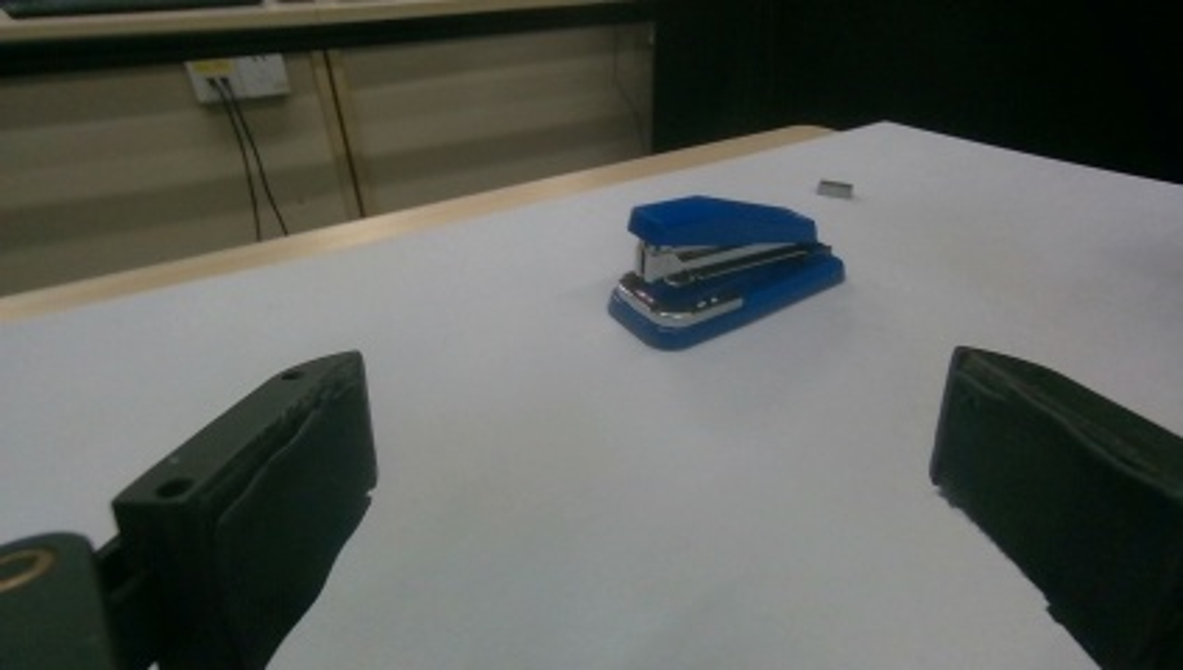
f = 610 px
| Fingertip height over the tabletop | 97 mm. |
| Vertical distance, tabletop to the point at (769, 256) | 23 mm. |
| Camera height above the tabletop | 166 mm. |
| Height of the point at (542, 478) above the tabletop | 0 mm. |
